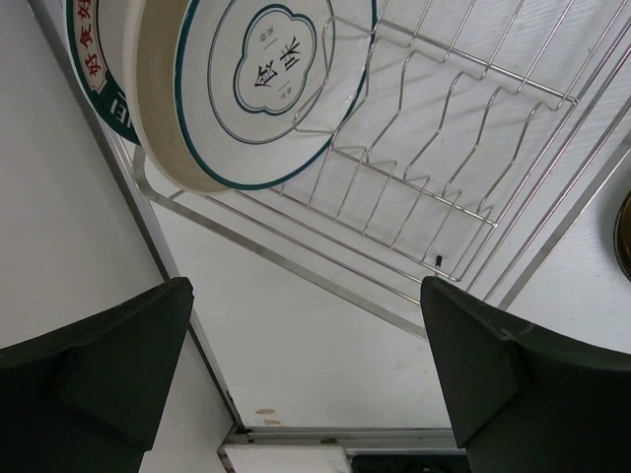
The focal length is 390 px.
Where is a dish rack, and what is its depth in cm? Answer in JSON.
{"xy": [476, 84], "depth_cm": 31.3}
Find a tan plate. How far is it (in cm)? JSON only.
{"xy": [154, 20], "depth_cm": 17.8}
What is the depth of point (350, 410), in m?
0.48
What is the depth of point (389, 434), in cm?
48.0
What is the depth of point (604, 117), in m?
0.30
